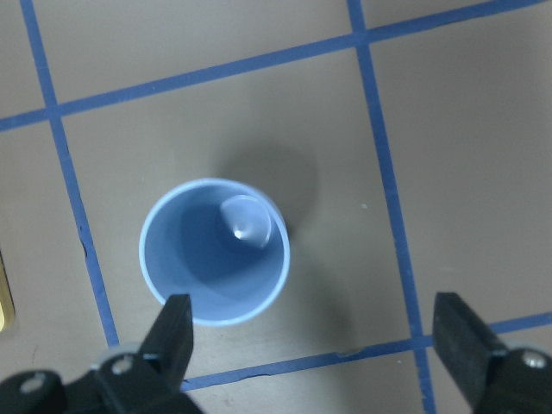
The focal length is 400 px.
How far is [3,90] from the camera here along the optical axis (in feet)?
1.002

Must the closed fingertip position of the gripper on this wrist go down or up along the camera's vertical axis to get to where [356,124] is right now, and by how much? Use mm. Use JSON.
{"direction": "up", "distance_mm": 98}

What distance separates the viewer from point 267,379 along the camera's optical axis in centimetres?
32.4

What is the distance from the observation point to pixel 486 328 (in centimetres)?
11.8

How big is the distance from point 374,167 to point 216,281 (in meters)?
0.141

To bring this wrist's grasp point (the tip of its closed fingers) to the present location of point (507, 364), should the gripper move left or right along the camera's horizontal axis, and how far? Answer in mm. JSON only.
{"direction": "right", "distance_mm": 44}

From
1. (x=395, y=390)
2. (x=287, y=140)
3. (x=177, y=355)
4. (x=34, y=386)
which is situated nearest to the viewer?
(x=34, y=386)

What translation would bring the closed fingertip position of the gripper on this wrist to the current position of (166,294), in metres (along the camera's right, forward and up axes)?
(-0.075, 0.060, -0.010)

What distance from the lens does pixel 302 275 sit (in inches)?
12.31

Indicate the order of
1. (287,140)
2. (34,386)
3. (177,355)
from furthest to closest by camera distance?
(287,140)
(177,355)
(34,386)

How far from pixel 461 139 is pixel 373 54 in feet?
0.291

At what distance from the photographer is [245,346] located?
322 mm

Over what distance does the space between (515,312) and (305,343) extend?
16.3 centimetres

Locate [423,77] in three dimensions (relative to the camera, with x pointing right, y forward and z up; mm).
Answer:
(101, 291, 93)

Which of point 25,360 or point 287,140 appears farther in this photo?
point 25,360

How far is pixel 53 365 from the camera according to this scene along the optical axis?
13.00 inches

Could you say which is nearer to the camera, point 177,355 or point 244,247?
point 177,355

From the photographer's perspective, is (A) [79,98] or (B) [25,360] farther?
(B) [25,360]

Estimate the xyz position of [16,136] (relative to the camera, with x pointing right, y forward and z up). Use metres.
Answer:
(-0.205, 0.309, 0.053)

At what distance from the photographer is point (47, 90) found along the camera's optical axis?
0.996 feet

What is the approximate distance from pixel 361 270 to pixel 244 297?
0.106 metres

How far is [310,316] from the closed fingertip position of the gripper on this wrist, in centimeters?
16.5

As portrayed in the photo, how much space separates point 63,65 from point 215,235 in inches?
6.71

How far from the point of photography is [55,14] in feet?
0.975

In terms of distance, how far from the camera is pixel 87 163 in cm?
30.9

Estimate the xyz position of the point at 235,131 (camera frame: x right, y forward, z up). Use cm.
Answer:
(-3.6, 30.1, 5.5)

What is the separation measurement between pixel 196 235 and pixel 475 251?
0.208 meters
